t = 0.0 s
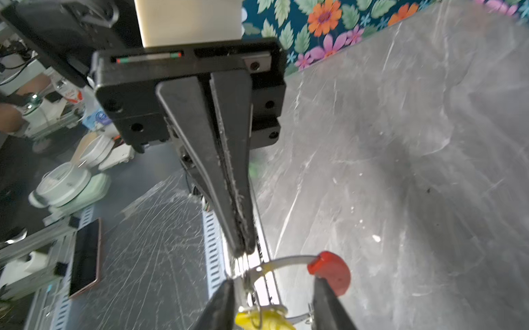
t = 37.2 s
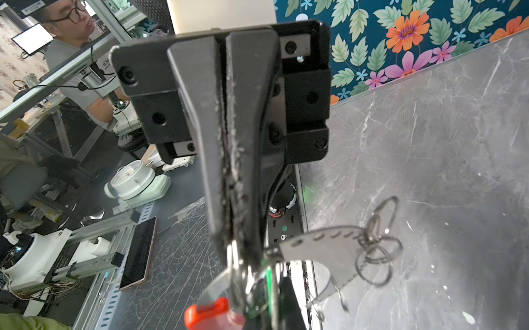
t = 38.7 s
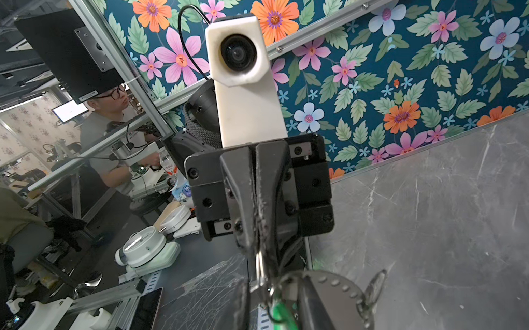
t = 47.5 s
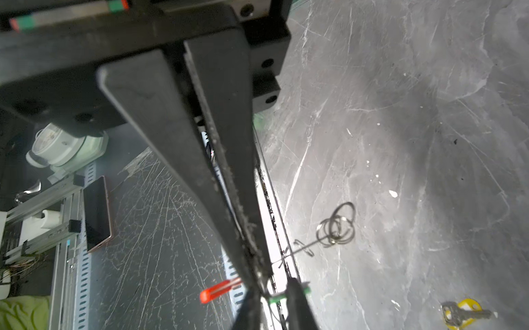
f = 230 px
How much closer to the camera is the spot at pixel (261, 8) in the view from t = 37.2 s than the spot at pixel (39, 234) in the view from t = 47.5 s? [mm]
530
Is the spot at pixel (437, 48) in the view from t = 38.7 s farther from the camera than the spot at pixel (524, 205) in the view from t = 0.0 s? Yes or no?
yes
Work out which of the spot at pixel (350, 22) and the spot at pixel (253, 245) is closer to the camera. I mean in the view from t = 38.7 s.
spot at pixel (253, 245)
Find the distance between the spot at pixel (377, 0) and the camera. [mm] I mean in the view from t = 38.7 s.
501
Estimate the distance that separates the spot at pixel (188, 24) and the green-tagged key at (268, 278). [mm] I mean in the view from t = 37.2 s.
115
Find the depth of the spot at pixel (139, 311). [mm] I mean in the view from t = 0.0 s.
469
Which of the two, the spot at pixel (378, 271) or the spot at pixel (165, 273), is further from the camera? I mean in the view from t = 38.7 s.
spot at pixel (165, 273)
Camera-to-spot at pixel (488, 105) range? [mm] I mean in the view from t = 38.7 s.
627
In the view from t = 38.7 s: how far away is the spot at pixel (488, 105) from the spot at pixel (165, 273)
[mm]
1036
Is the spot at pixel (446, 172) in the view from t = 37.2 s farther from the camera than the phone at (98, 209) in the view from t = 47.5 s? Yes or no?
no
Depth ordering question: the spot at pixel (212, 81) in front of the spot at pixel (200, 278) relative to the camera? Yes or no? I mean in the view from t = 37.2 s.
yes
